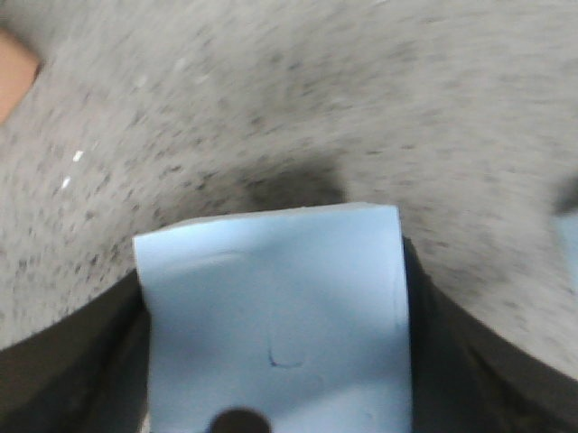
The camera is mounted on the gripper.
distance from camera to the point at (x=38, y=58) (cm): 17.5
viewer distance to the point at (x=524, y=322) (cm): 17.1
the point at (x=524, y=322) distance from the point at (x=480, y=371) (cm): 11.2
camera-to-point at (x=439, y=81) distance (cm): 17.3
the point at (x=480, y=371) observed depth (cm): 7.6
